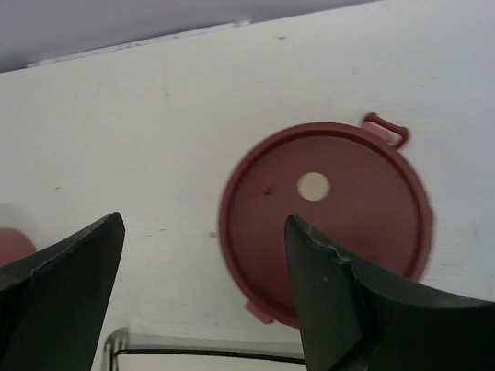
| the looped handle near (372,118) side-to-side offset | right 136 mm |
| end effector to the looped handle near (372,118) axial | 154 mm |
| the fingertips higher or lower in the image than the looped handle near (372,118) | lower |
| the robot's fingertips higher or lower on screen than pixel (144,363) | higher |
